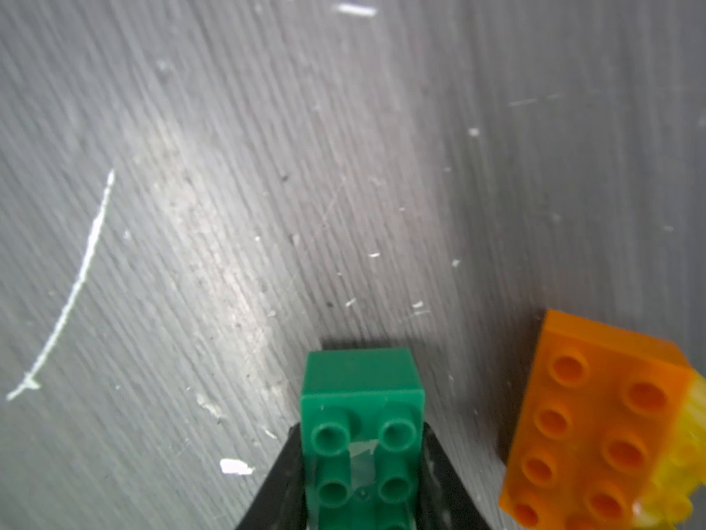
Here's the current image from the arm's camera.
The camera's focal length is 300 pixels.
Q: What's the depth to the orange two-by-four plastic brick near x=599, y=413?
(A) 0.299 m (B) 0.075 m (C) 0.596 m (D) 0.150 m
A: B
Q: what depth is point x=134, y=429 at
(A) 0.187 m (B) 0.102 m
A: B
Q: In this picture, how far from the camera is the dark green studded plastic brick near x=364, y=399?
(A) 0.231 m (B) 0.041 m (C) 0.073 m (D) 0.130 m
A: C
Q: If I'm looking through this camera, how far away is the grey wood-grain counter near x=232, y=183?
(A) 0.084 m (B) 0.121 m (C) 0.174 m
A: A
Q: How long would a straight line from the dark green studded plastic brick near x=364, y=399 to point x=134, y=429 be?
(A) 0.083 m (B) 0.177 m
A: A
